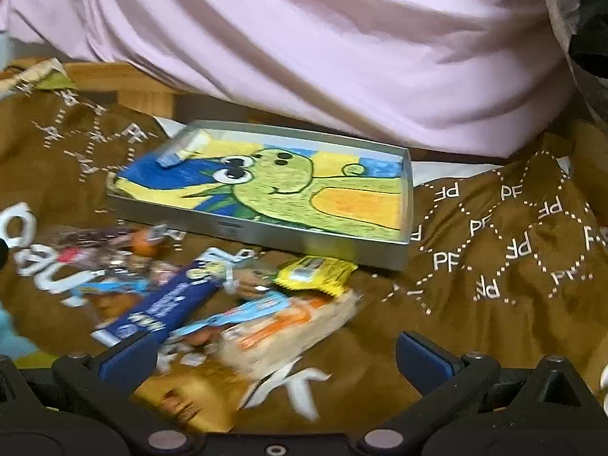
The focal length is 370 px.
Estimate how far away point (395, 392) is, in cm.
21.6
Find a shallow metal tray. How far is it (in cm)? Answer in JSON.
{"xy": [258, 235], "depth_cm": 38.0}
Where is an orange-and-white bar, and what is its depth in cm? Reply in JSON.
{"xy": [297, 329], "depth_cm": 26.2}
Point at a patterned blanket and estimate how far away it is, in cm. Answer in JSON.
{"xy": [519, 250], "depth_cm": 34.3}
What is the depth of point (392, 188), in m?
0.493
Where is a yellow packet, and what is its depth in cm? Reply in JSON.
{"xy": [314, 274], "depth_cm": 29.5}
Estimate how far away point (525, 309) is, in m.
0.277
